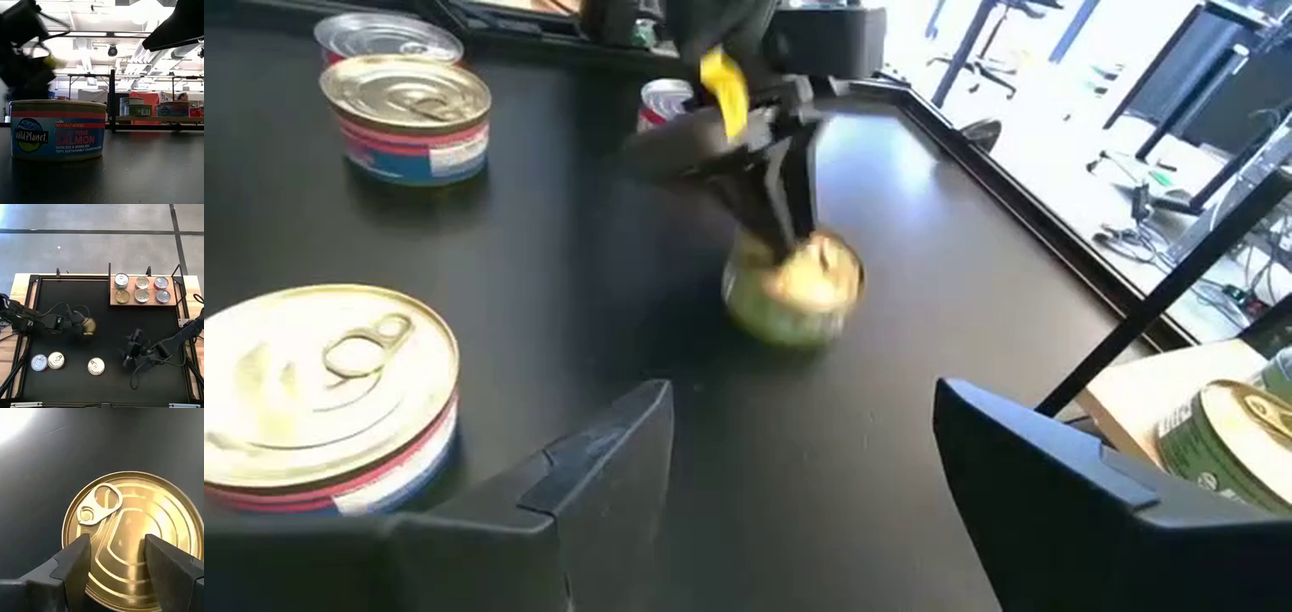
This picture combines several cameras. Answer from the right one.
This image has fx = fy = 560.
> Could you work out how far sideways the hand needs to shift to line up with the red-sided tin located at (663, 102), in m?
Left by 0.083 meters.
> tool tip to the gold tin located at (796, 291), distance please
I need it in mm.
~203 millimeters.
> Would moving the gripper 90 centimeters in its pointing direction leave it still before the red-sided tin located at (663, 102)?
No.
